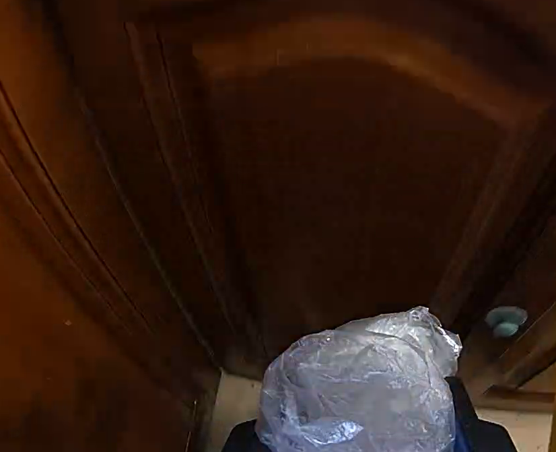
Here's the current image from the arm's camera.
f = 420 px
**Question:** What's the camera's distance to the point at (501, 329), in cm? Roughly is fine.
**Answer:** Approx. 34cm

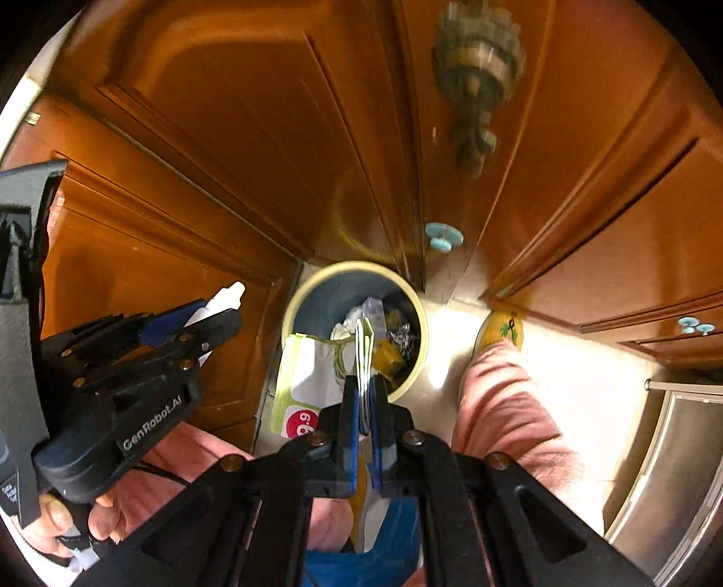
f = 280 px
**Question:** What's the camera's distance to the flat green-and-white food packet at (302, 374), in cm? Roughly is fine.
**Answer:** Approx. 13cm

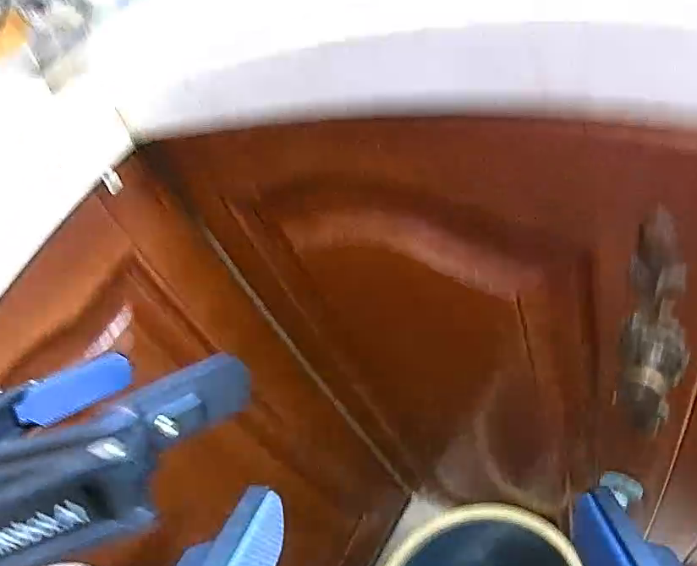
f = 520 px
**Question:** What's the camera's distance to the ornate metal handle at (655, 334), in cm? Roughly is fine.
**Answer:** Approx. 19cm

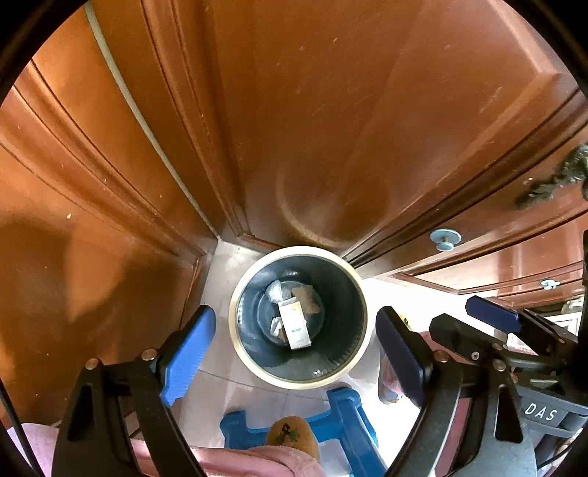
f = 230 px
**Question:** What's the camera's distance to the yellow slipper at (292, 435), in cm? Roughly is fine.
**Answer:** Approx. 32cm

